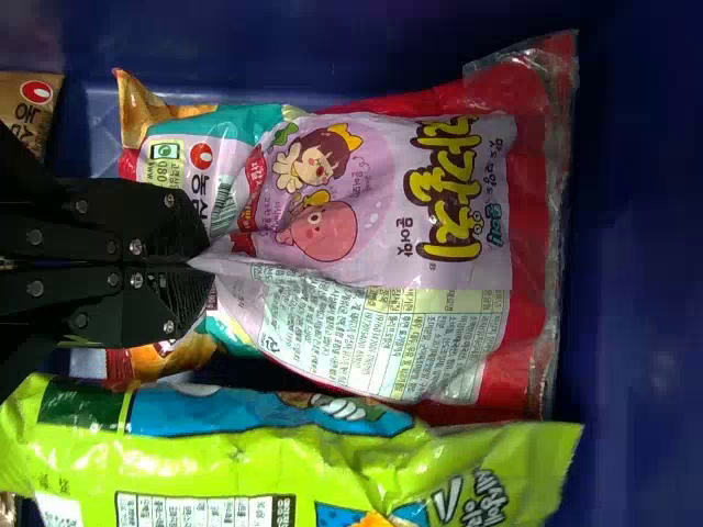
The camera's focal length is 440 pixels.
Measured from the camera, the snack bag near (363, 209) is 16 cm away.
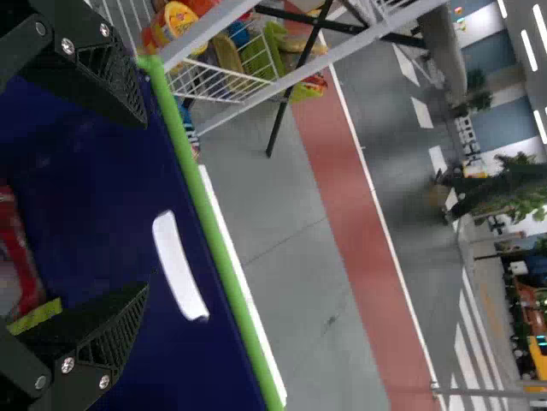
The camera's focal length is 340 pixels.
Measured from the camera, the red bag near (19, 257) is 39 cm away.
